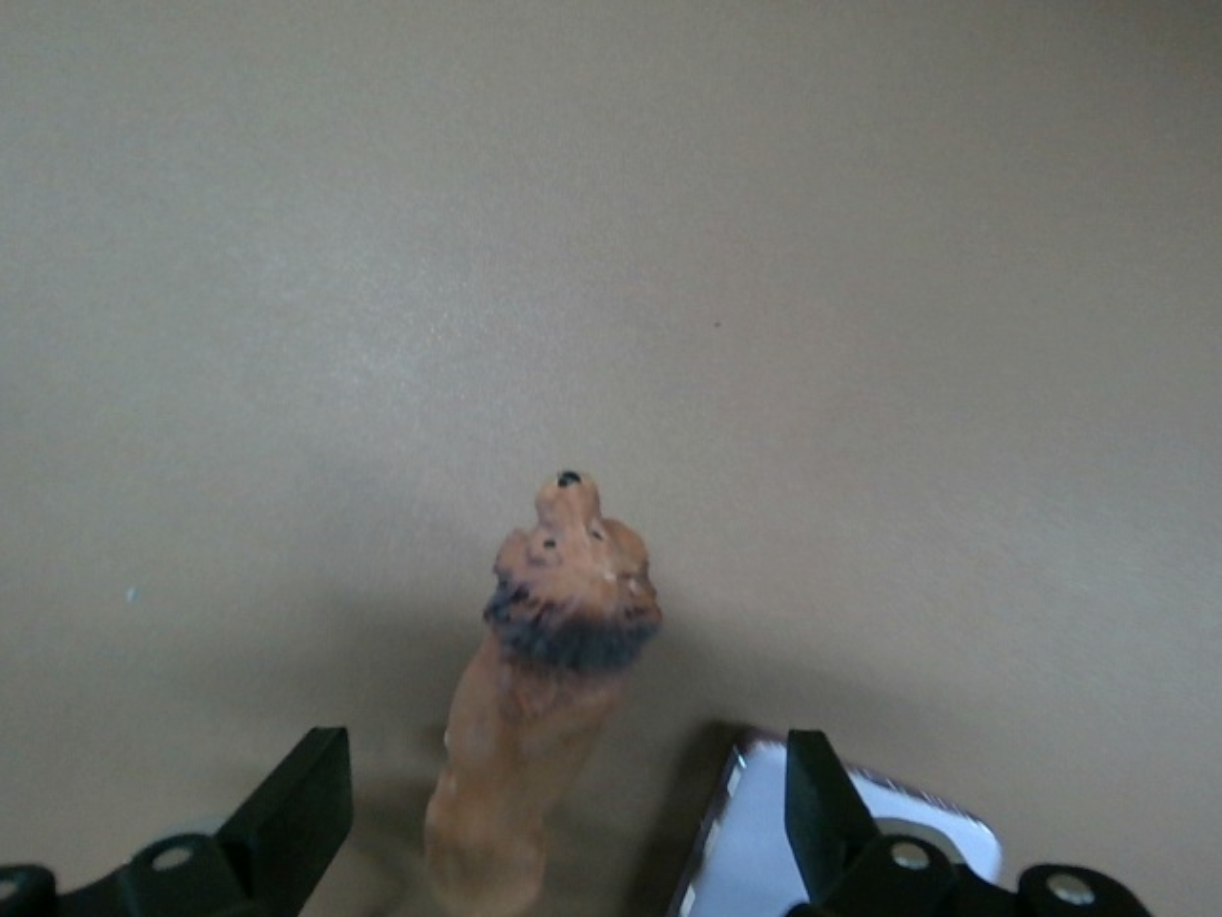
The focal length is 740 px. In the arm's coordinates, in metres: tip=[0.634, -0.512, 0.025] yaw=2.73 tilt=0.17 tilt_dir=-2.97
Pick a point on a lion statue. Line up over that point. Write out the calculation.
Lion statue: pixel (545, 669)
Where the gripper would land: (570, 746)
Offset right in the image ≈ -0.007 m
Offset up in the image ≈ 0.025 m
Image right, in the arm's axes = (cos(yaw), sin(yaw)) = (cos(2.73), sin(2.73)) = (-0.916, 0.400)
Image up, in the arm's axes = (-sin(yaw), cos(yaw)) = (-0.400, -0.916)
Move = offset right · image right + offset up · image up = -0.007 · (-0.916, 0.400) + 0.025 · (-0.400, -0.916) = (-0.004, -0.026) m
Target = tip + move = (0.634, -0.512) + (-0.004, -0.026) = (0.630, -0.538) m
Distance to move = √((-0.004)² + (-0.026)²) = 0.026 m
Already lined up (within 0.02 m)? 0.026 ≥ 0.02, so no
